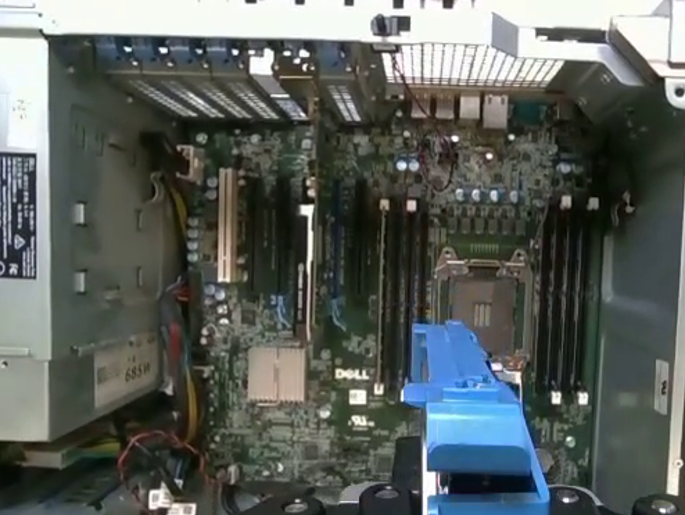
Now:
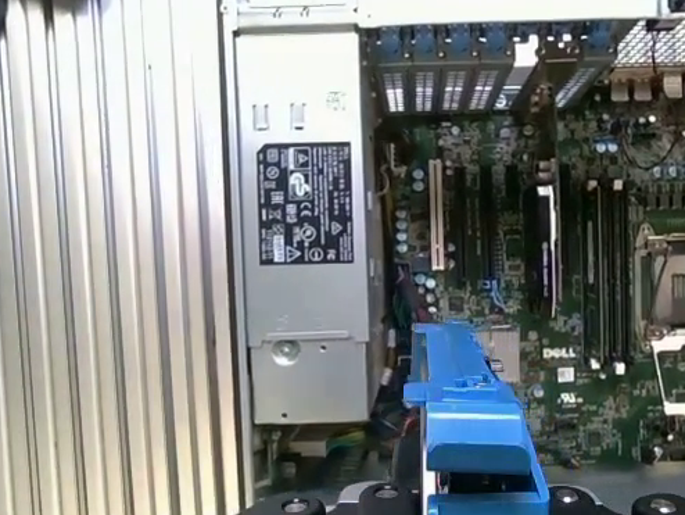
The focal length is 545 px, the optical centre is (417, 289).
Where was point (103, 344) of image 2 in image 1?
out of view
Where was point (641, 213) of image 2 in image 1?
[443, 235]
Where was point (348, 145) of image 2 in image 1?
[34, 156]
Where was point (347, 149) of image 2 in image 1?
[32, 160]
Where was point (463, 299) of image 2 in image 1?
[256, 312]
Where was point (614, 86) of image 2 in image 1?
[416, 102]
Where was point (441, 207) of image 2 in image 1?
[232, 218]
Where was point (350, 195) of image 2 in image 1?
[34, 208]
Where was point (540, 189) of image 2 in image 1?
[303, 207]
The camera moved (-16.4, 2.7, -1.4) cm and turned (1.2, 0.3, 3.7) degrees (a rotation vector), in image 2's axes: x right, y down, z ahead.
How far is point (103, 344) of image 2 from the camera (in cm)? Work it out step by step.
Match in image 1: out of view, so can't triangulate
Depth by eye: about 46.2 cm
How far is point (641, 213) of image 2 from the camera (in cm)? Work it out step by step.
Match in image 1: (443, 235)
Lens distortion: small
Corrected for the turn = (443, 235) rotated by (-1.2, -0.3, -3.7) degrees = (437, 245)
Shift in x = 437 - 641 = -204 px
Pixels from centre = 437 - 417 = 20 px
Depth = (focal length * move right - pixels from centre * move ahead) / shift = (545 * (-16.4) - 20 * (-1.4)) / (-204) = (-8938 - (-28)) / (-204) = -8910 / (-204) = 43.7 cm
